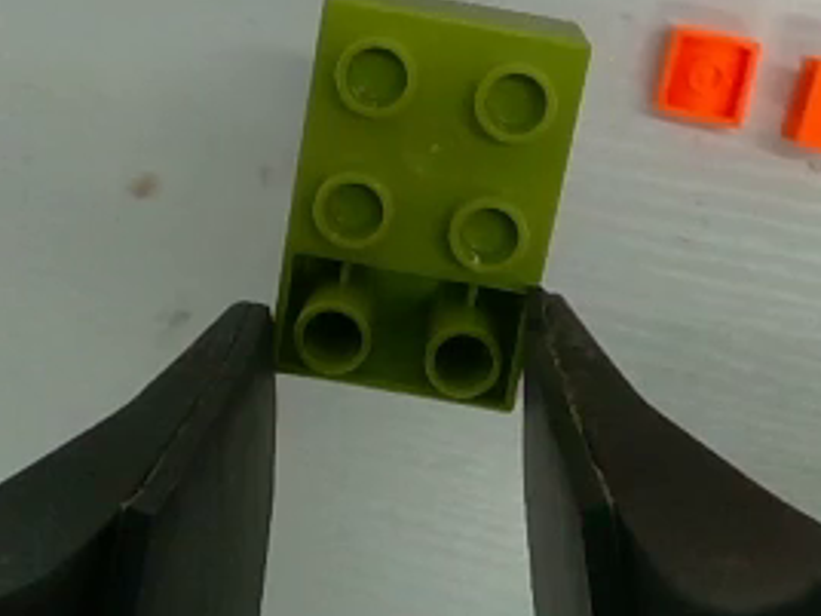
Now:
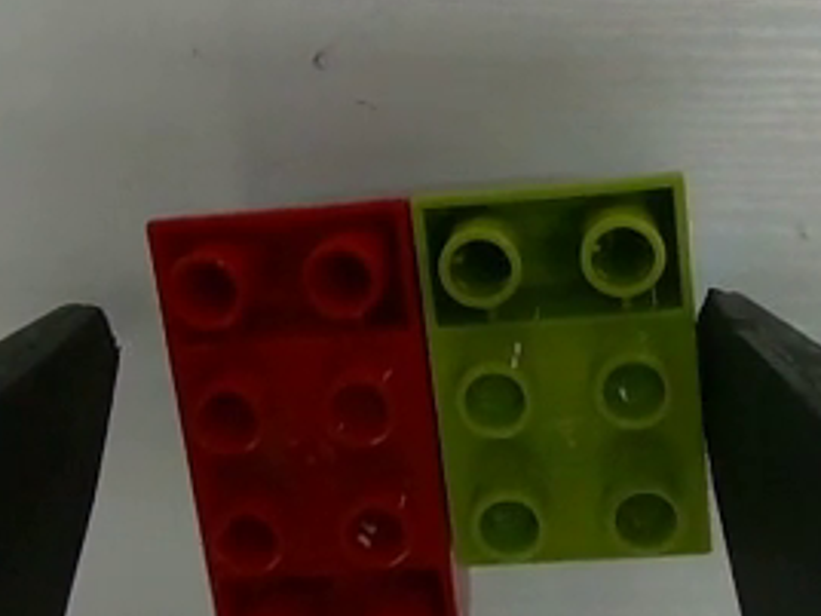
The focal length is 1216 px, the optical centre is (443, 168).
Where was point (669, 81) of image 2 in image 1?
out of view
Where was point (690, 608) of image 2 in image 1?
out of view
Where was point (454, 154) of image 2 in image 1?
hidden
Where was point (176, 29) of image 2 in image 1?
hidden
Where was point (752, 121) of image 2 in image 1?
out of view
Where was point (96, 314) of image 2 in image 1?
on the gripper
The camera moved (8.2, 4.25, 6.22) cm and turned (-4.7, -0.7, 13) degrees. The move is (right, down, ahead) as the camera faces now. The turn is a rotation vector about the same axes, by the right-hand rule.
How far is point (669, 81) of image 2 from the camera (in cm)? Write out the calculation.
In image 1: out of view, so can't triangulate
Depth ≈ 17.2 cm
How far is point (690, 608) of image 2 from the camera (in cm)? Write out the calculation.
In image 1: out of view, so can't triangulate
Depth ≈ 19.0 cm
